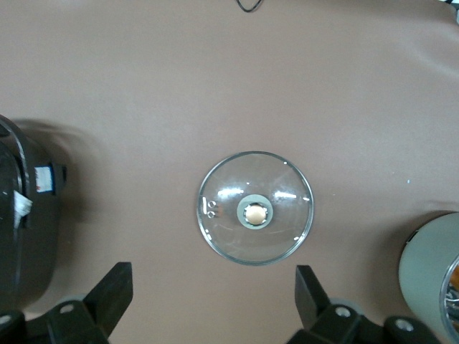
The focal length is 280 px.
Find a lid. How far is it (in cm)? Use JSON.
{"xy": [256, 207], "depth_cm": 52.6}
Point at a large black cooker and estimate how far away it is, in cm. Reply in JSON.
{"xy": [25, 236], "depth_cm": 45.9}
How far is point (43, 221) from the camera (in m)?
0.497
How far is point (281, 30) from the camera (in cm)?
56.2
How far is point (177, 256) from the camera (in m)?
0.593
